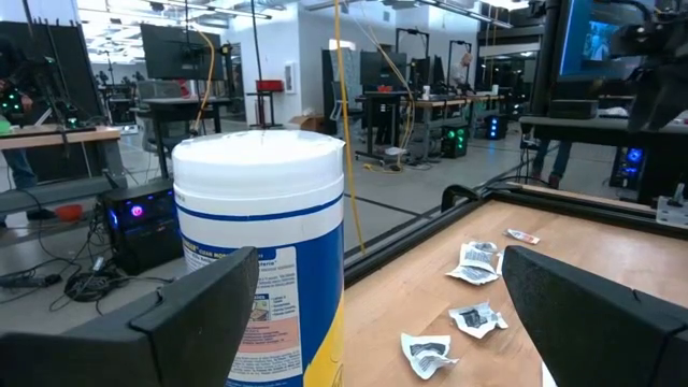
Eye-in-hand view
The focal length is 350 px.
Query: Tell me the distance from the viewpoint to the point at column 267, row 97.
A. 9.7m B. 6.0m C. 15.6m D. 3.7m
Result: B
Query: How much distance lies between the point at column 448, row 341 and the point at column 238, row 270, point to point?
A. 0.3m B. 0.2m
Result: A
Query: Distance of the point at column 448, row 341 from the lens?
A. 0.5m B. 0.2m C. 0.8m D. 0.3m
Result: D
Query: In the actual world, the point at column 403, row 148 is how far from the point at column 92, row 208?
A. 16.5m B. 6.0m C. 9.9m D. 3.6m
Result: D
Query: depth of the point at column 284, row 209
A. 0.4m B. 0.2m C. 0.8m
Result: B
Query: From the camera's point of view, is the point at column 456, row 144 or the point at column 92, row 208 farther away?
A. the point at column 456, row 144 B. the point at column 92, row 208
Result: A
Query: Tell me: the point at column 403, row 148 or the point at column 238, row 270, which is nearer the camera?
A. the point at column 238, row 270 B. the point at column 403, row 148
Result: A
